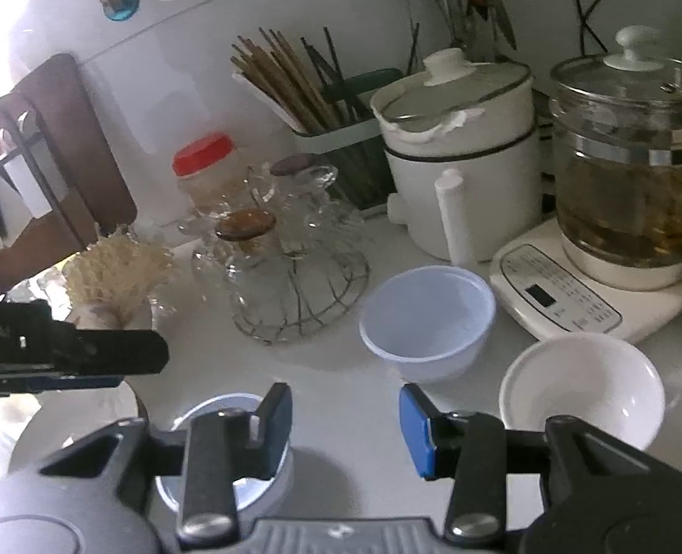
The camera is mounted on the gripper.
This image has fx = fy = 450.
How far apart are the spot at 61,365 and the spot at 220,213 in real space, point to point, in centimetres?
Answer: 35.5 cm.
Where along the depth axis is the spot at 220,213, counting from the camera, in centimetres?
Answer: 46.7 cm.
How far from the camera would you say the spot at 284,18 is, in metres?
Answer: 0.555 m.
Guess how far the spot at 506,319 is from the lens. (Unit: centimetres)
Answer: 40.8 cm.
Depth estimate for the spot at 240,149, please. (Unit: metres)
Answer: 0.603 m.
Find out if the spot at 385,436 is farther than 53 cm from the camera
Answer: No.
